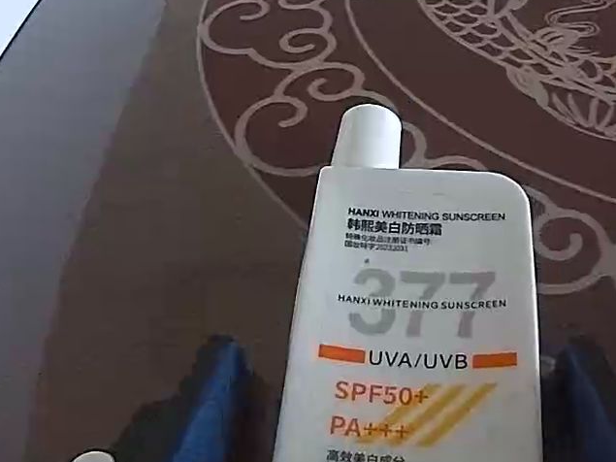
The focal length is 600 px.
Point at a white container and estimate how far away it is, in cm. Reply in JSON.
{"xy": [406, 439], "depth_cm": 9.8}
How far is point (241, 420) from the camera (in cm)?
11.8
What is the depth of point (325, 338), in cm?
11.1
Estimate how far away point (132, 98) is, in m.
0.181
